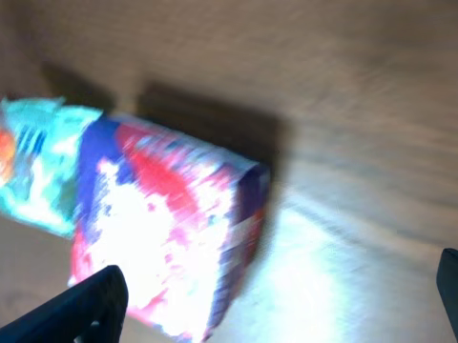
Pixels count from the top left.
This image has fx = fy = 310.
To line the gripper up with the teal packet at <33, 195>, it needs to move 19.0cm to the left.
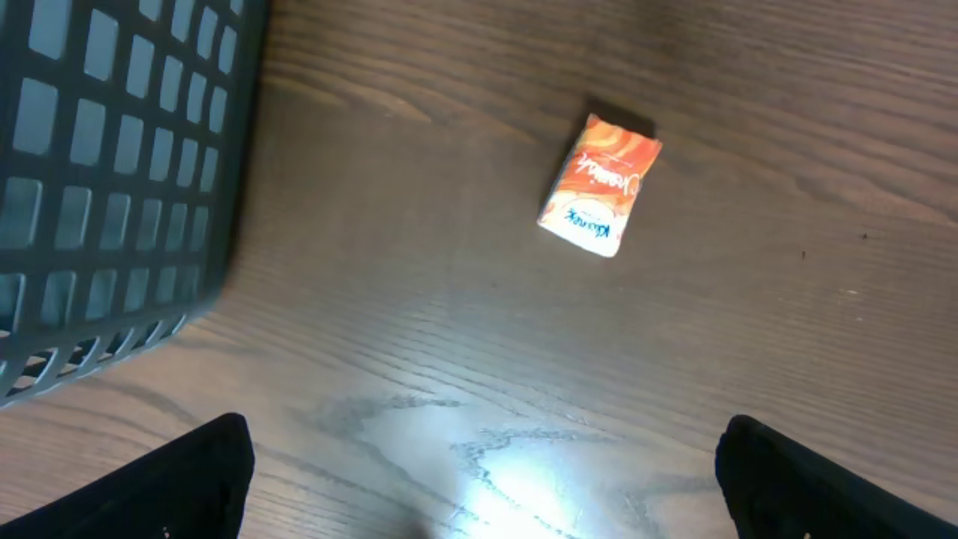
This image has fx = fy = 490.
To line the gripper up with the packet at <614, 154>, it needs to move 7.7cm to the right.
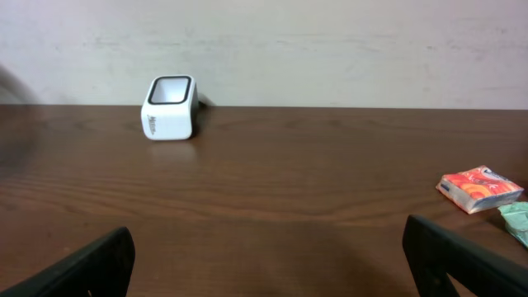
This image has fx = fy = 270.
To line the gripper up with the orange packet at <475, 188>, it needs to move 25.6cm to the right.
